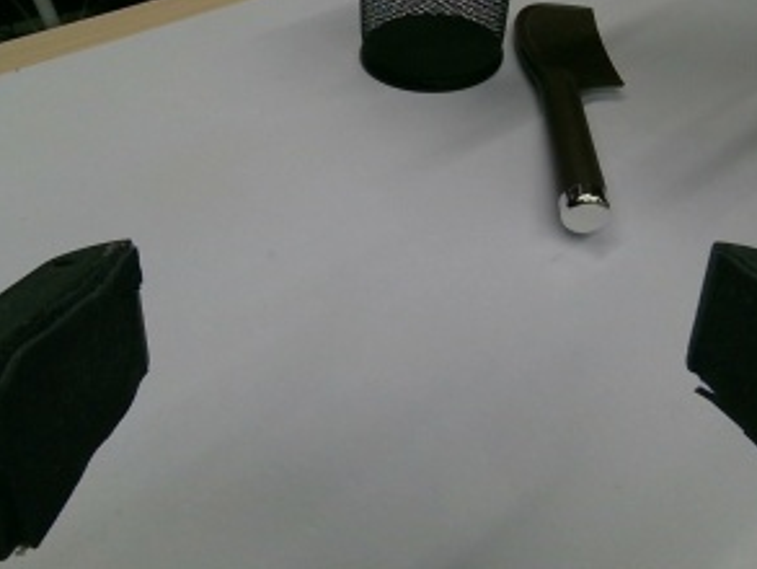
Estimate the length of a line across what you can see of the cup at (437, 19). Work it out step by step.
Real size ≈ 7.5 cm
Edges: (362, 19), (505, 19)
Apparent size = 505 - 362 = 143 px
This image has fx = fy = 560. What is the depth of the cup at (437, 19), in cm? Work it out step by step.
Distance = focal length · real size / apparent size = 560 · 7.5 / 143 = 29.4 cm
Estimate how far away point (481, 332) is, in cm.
19.8
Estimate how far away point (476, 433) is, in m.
0.172
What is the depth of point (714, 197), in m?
0.244
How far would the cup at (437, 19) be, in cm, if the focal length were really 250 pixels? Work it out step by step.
Distance = focal length · real size / apparent size = 250 · 7.5 / 143 = 13.1 cm
